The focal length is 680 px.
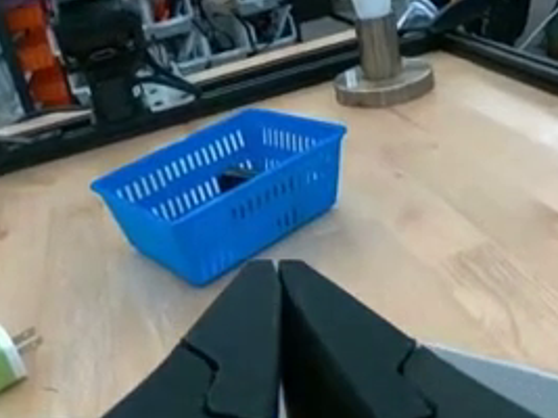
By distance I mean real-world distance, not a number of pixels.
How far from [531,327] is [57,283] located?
0.305 meters

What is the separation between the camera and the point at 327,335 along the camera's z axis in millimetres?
79

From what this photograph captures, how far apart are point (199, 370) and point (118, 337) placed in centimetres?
35.0

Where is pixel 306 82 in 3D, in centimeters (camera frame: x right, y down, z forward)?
(2.8, -14.1, 74.8)

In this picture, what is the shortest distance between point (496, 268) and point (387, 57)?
12.61 inches

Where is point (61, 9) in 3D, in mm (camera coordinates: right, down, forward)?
(-215, -197, 637)

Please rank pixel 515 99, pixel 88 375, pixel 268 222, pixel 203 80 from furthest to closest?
pixel 203 80
pixel 515 99
pixel 268 222
pixel 88 375

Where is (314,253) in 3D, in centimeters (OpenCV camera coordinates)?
(2.1, 2.8, 44.4)

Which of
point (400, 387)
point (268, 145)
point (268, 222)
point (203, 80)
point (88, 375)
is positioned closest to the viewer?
point (400, 387)

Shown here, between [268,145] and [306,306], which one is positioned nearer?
[306,306]

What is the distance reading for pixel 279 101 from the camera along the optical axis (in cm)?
71.8

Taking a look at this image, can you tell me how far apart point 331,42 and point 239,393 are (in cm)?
80.2

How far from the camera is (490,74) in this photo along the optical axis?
26.22 inches

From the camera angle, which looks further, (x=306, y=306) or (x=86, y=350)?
(x=86, y=350)

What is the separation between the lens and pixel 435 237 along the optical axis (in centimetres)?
43.6

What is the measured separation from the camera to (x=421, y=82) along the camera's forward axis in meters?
0.649

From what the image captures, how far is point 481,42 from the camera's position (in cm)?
71.2

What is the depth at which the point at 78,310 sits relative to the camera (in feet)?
1.424

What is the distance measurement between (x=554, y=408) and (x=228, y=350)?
16.7 cm

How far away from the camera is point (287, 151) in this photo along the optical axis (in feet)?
1.712

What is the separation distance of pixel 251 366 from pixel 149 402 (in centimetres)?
1.2

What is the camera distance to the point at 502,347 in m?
0.339

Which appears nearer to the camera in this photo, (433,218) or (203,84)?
(433,218)
